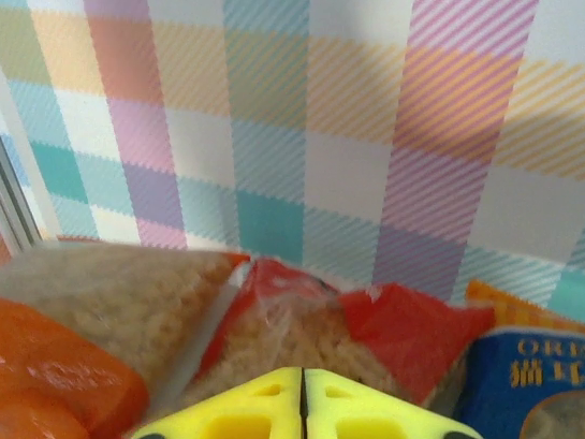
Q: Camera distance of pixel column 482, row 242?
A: Somewhere near 15.9 in.
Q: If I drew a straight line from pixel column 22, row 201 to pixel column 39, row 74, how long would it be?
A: Best guess: 10.0 in.
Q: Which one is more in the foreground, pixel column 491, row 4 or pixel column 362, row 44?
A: Closer: pixel column 491, row 4
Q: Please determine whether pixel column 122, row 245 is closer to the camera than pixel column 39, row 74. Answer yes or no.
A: yes
